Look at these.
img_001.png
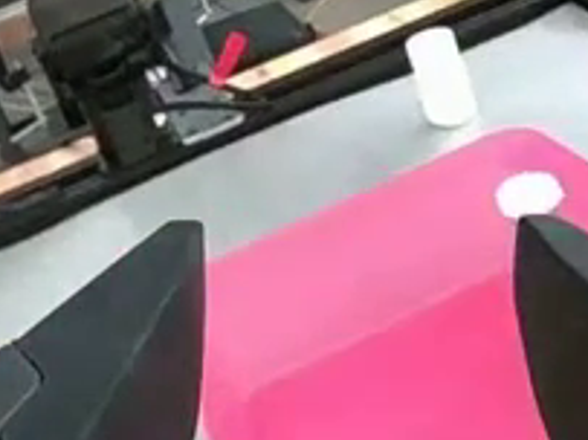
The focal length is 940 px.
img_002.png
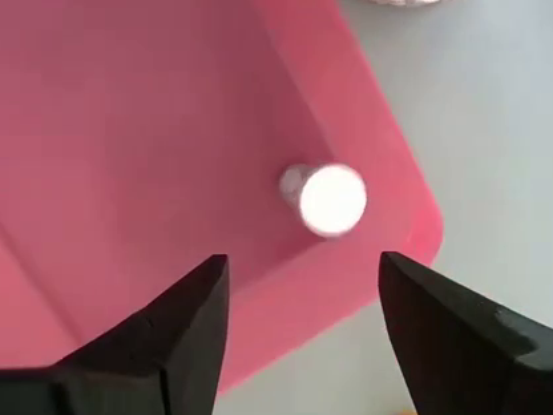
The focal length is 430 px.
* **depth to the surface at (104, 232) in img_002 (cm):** 21.9
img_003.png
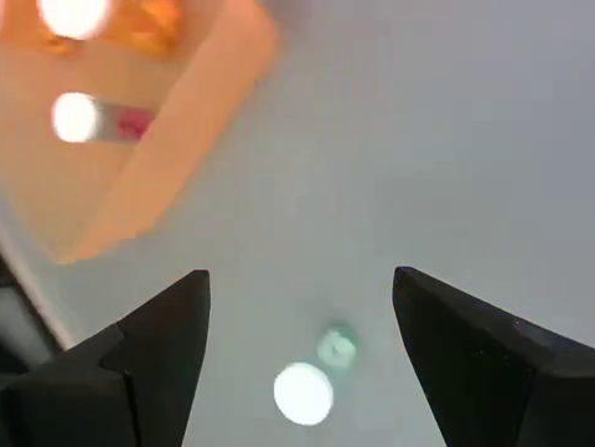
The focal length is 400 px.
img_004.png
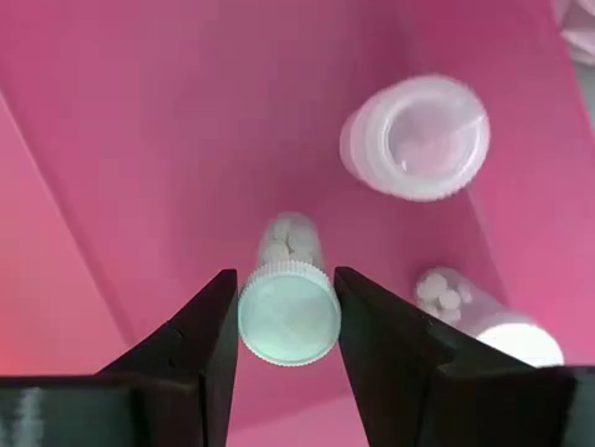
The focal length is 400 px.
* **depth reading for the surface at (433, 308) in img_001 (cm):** 45.6
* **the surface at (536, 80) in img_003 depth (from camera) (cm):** 18.0
